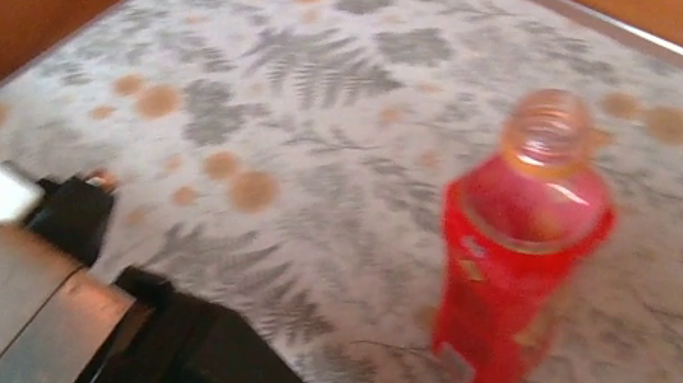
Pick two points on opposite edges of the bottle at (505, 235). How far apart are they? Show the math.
Physical span: about 5.6 cm
Edge pixels: (445, 205), (573, 270)
Apparent span = sqrt((573 - 445)^2 + (270 - 205)^2) = 144 px
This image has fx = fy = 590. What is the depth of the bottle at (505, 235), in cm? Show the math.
Depth = focal length * physical span / apparent span = 590 * 5.6 / 144 = 22.9 cm
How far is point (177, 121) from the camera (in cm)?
52.4
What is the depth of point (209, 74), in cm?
55.1
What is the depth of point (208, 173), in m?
0.49
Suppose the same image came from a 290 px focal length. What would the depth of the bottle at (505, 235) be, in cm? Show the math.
Depth = focal length * physical span / apparent span = 290 * 5.6 / 144 = 11.3 cm
